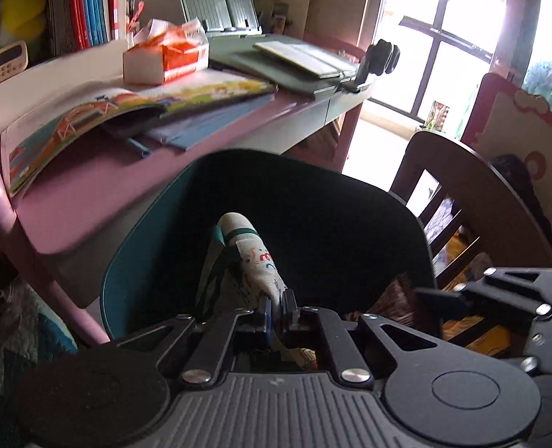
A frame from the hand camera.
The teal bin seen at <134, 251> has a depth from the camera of 168 mm.
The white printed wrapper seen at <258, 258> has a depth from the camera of 150 mm.
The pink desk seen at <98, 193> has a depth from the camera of 194 mm.
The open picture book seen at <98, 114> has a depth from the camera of 210 mm.
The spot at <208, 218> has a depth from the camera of 278 mm.
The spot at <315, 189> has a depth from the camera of 276 mm.
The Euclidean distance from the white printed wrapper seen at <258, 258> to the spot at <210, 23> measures 723 mm.
